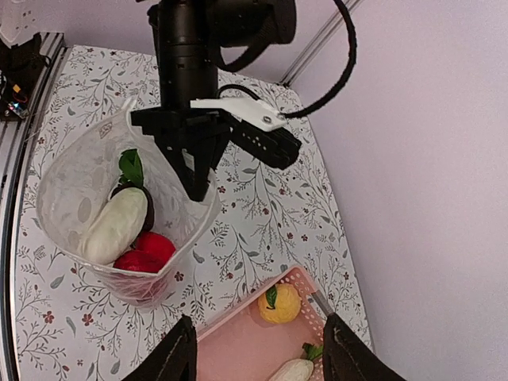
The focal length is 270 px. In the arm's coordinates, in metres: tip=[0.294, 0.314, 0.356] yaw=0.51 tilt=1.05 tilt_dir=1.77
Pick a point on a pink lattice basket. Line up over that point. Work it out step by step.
Pink lattice basket: at (240, 347)
Going straight down, the gripper lands at: (153, 328)
Error right in the image ≈ 0.147 m
Error up in the image ≈ -0.025 m
Image right, in the arm's axes = (cos(yaw), sin(yaw)) = (cos(0.51), sin(0.51)) = (0.873, 0.488)
Image up, in the arm's axes = (-sin(yaw), cos(yaw)) = (-0.488, 0.873)
Move = error right · image right + error up · image up = 0.147 · (0.873, 0.488) + (-0.025) · (-0.488, 0.873) = (0.141, 0.050) m
Target = tip + move = (0.294, 0.314) + (0.141, 0.050) = (0.435, 0.364) m
Length of the move = √(0.141² + 0.050²) = 0.150 m
Lined up to begin with (within 0.02 m)? 0.150 ≥ 0.02, so no
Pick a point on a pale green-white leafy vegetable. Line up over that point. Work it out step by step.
Pale green-white leafy vegetable: at (117, 226)
Going straight down, the gripper lands at: (153, 328)
Error right in the image ≈ -0.071 m
Error up in the image ≈ 0.112 m
Image right, in the arm's axes = (cos(yaw), sin(yaw)) = (cos(0.51), sin(0.51)) = (0.873, 0.488)
Image up, in the arm's axes = (-sin(yaw), cos(yaw)) = (-0.488, 0.873)
Move = error right · image right + error up · image up = -0.071 · (0.873, 0.488) + 0.112 · (-0.488, 0.873) = (-0.117, 0.063) m
Target = tip + move = (0.294, 0.314) + (-0.117, 0.063) = (0.177, 0.377) m
Length of the move = √((-0.117)² + 0.063²) = 0.133 m
Lined up to begin with (within 0.02 m)? 0.133 ≥ 0.02, so no
